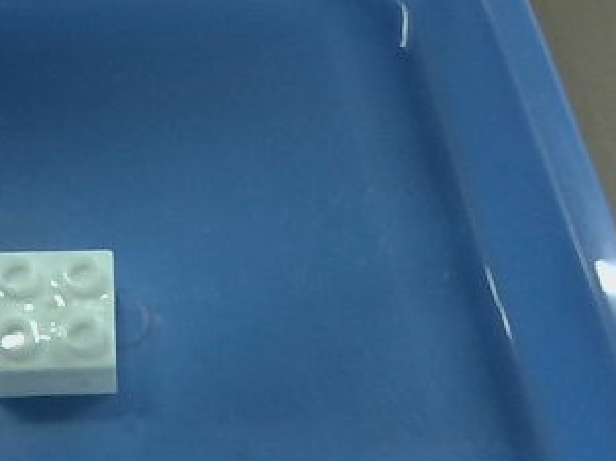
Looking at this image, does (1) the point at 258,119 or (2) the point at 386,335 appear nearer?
(2) the point at 386,335

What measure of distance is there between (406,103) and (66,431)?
14.9 centimetres

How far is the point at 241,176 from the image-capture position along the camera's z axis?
282 mm

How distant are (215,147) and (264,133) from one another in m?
0.02

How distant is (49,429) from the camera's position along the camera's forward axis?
234mm

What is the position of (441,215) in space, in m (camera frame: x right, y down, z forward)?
(0.040, -0.005, 0.287)

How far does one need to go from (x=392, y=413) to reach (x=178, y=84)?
121 millimetres

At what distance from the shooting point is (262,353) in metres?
0.26

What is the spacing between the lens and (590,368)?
0.802 ft

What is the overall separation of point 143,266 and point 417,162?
92 millimetres

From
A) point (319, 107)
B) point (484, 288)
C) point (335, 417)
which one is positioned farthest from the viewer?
point (319, 107)

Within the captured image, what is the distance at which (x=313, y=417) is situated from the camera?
0.817ft

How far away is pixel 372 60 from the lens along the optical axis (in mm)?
312

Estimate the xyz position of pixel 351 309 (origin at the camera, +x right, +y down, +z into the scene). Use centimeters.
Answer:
(1.2, 2.2, 26.6)

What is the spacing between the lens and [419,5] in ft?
1.05

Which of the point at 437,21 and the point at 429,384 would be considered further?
the point at 437,21

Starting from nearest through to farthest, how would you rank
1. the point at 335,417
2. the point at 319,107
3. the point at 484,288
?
1. the point at 335,417
2. the point at 484,288
3. the point at 319,107

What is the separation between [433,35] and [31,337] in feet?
0.54

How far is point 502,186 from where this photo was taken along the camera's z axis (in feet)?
0.91

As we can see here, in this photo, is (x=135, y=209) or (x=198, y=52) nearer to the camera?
(x=135, y=209)

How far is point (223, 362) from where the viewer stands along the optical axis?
252mm

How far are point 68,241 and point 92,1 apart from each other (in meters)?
0.09

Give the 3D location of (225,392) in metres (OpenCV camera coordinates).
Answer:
(-0.022, 0.043, 0.248)
